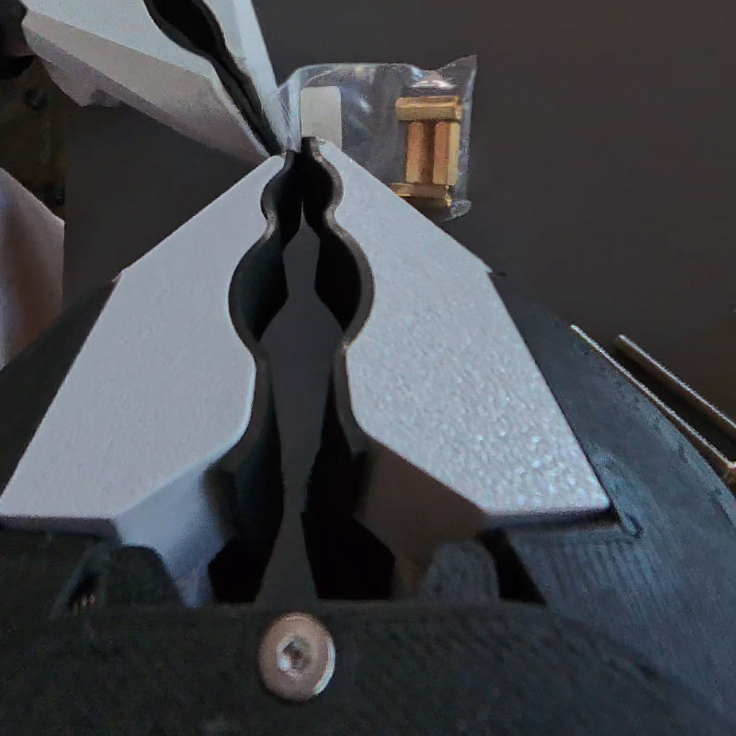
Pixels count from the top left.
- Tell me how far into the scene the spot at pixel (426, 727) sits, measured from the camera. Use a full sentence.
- The camera sees the spot at pixel (426, 727) at a depth of 0.055 m.
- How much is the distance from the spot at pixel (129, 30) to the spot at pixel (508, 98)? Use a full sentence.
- The Euclidean distance from the spot at pixel (129, 30) to the spot at pixel (508, 98) measures 0.094 m.
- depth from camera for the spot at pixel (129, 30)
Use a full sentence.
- The distance from the camera to the spot at pixel (129, 30) is 0.127 m.
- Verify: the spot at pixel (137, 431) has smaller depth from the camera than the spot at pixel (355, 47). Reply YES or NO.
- YES
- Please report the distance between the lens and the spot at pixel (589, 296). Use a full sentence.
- The spot at pixel (589, 296) has a depth from the camera of 0.142 m.
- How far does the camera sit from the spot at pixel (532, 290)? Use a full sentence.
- The camera is separated from the spot at pixel (532, 290) by 0.145 m.
